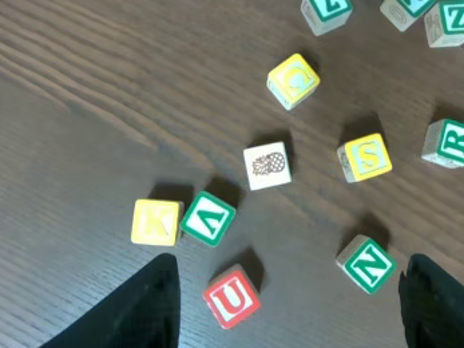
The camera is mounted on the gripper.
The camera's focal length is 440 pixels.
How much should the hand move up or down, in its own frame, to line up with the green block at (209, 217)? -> It's 12 cm down.
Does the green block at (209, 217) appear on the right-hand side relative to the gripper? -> no
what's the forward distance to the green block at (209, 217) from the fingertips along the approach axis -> Something like 18 cm.
